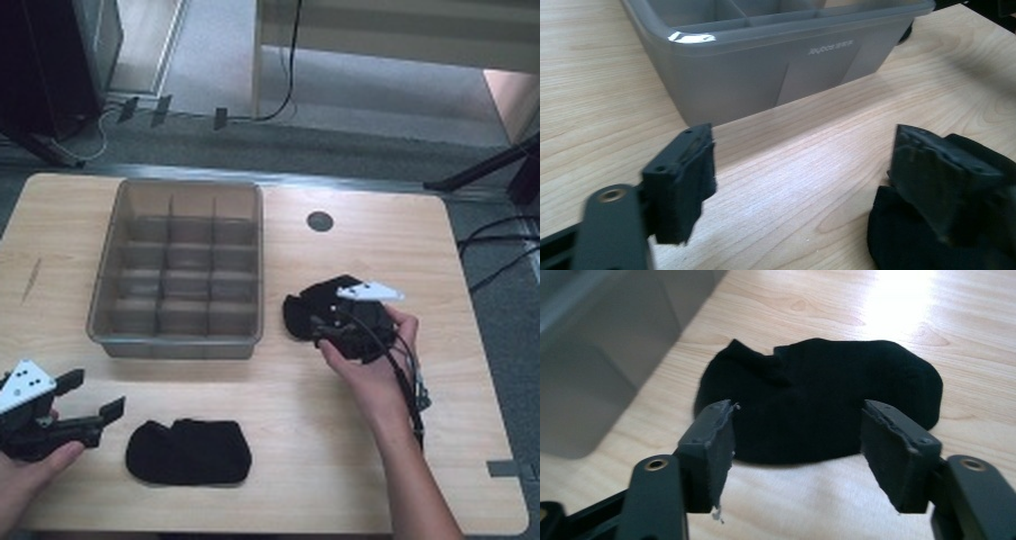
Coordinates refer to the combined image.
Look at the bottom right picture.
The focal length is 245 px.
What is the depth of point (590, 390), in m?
0.13
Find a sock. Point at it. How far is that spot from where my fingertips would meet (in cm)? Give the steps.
Where the fingertips would meet: pixel (796, 423), depth ≈ 11.2 cm
Sock: pixel (820, 393), depth ≈ 16.0 cm
Forward = object depth − fingertip depth = 16.0 − 11.2 = 4.8 cm
Right of the fingertips ≈ 2.0 cm
Down from the fingertips ≈ -1.6 cm
Total distance = √(forward² + right² + down²) = √(4.8² + 2.0² + (-1.6)²) = 5.4 cm
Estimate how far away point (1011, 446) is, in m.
0.15
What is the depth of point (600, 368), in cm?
13.2
